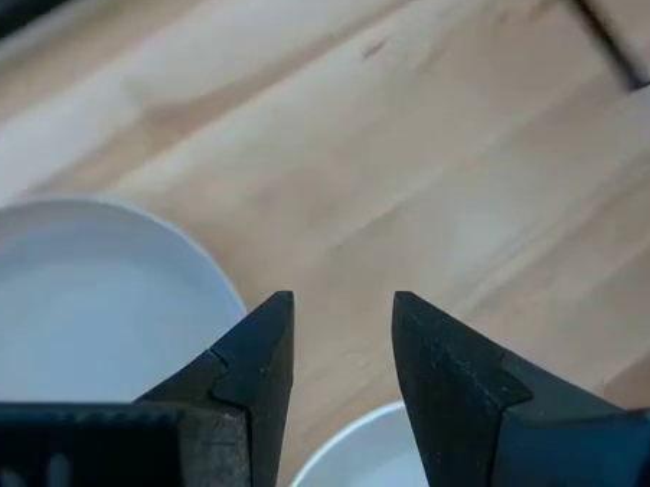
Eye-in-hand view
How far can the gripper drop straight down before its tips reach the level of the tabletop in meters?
0.129 m.

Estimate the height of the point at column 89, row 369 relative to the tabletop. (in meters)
0.000 m.

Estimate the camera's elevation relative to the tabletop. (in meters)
0.239 m.

